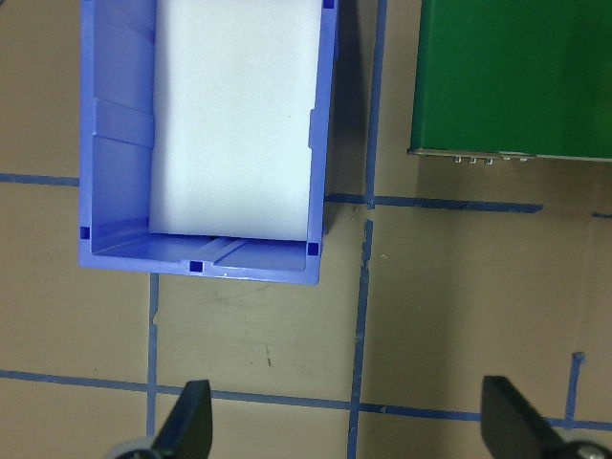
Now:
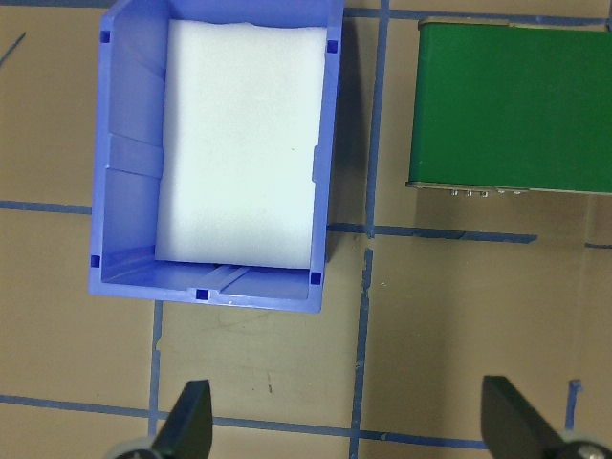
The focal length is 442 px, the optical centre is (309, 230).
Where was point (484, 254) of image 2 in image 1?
[488, 225]
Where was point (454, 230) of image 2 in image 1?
[457, 200]
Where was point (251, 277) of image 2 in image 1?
[248, 249]
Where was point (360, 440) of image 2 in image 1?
[361, 413]
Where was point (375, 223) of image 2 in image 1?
[375, 193]
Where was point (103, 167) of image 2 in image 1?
[90, 135]
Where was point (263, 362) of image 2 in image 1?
[261, 336]
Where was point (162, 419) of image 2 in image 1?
[160, 393]
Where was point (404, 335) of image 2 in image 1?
[405, 307]
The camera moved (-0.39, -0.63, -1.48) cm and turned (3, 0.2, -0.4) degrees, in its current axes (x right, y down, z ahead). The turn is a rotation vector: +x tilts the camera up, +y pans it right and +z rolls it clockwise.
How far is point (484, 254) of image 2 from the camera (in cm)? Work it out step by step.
Same point in image 1: (488, 225)
Lens distortion: small
Corrected for the turn = (488, 225) rotated by (-3, -0.2, 0.4) degrees = (486, 249)
Parallax in y = 249 - 254 = -5 px, too small to triangulate
Estimated depth ≈ 49.0 cm
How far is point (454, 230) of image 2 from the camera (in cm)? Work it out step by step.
Same point in image 1: (457, 200)
Lens distortion: small
Corrected for the turn = (457, 200) rotated by (-3, -0.2, 0.4) degrees = (455, 224)
Parallax in y = 224 - 230 = -6 px, too small to triangulate
Estimated depth ≈ 49.1 cm
